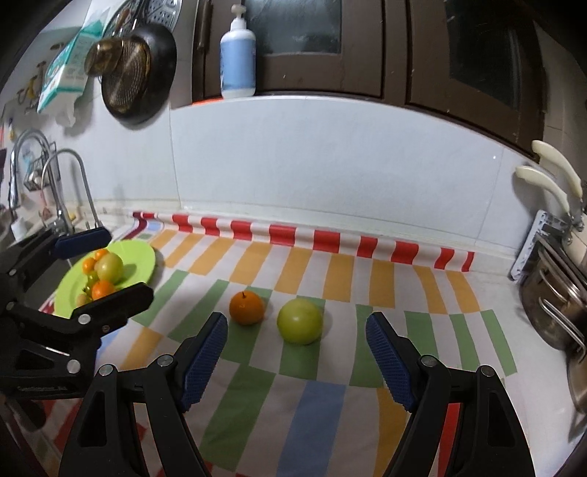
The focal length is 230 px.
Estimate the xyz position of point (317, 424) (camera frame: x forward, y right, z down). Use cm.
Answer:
(15.7, 1.8, 15.1)

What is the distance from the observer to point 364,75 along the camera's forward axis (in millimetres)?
280

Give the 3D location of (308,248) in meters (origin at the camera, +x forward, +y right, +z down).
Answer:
(0.384, 0.019, -0.007)

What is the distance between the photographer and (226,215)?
391 mm

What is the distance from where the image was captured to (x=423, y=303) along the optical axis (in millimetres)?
281

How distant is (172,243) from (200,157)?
0.555 ft

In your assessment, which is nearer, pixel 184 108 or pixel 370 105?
pixel 370 105

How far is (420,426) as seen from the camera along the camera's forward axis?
4.2 centimetres

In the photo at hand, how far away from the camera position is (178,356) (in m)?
0.076

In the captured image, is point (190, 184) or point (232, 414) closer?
point (232, 414)

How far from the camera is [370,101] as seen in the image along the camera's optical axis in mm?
303

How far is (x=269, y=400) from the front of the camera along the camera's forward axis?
0.176m

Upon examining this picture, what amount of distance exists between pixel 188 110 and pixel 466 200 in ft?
1.644

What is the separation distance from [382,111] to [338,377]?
34.1 centimetres

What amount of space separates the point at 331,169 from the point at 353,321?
0.727 feet

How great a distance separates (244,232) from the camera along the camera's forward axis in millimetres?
395

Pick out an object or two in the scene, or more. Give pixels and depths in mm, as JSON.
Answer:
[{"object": "striped cloth", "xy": [315, 404], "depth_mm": 175}, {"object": "green apple", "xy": [300, 321], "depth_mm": 216}, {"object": "green plate", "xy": [139, 257], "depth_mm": 327}]

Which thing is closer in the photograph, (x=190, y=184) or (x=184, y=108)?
(x=184, y=108)
